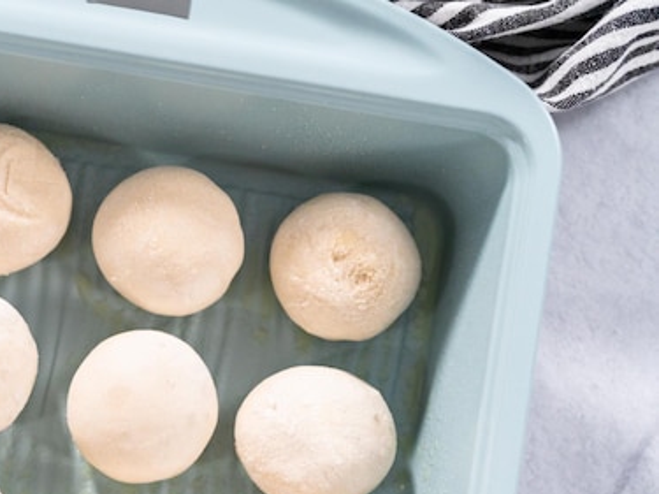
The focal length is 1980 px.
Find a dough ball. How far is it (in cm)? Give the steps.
Pixel: (315, 438)
Edge pixels: (236, 424), (394, 450)
Size in pixels = sqrt((394 - 236)**2 + (450 - 424)**2) = 160 px
Physical size ~ 4.8 cm
Depth = focal length * physical size / size in pixels = 1980 * 4.8 / 160 = 59.4 cm
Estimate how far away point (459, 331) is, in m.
0.596
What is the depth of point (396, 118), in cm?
57.4
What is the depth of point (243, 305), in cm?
62.3
